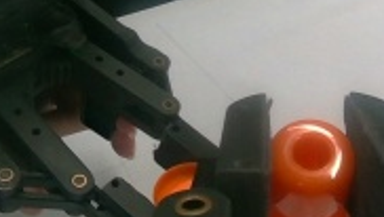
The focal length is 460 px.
How far away does the point at (x=241, y=3) sit from the point where this was shot? A rough figure will do.

The point at (x=241, y=3) sits about 49 centimetres away.

how far away is the point at (x=150, y=36) from the camera in this shot
A rough figure will do.

Estimated at 47 centimetres.

How much greater is the camera distance to the point at (x=300, y=68) than to the point at (x=97, y=85)? A rough figure will do.

17 centimetres, approximately.

Which is the more faraway one, the point at (x=26, y=3) or the point at (x=370, y=80)?

It's the point at (x=370, y=80).

9 centimetres: is the point at (x=150, y=51) farther than that from the camera? Write 1 for yes and 0 for no.

1

